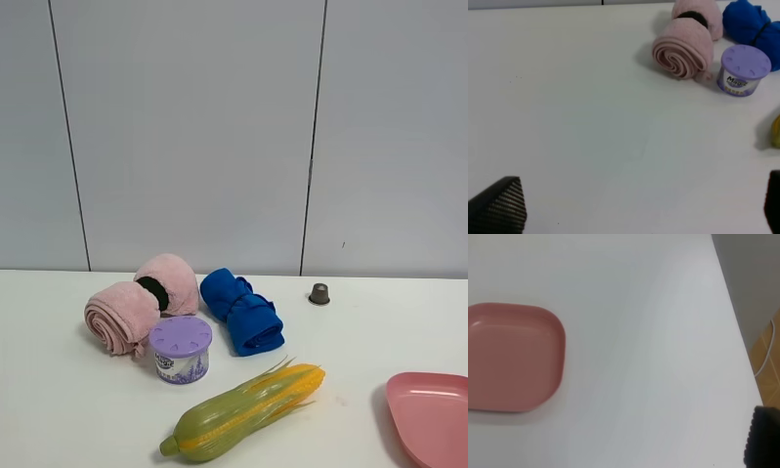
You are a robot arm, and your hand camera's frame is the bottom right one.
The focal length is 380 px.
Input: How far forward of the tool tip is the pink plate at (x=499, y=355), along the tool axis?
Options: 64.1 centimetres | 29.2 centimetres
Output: 29.2 centimetres
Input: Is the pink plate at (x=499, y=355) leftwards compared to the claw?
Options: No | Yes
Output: Yes
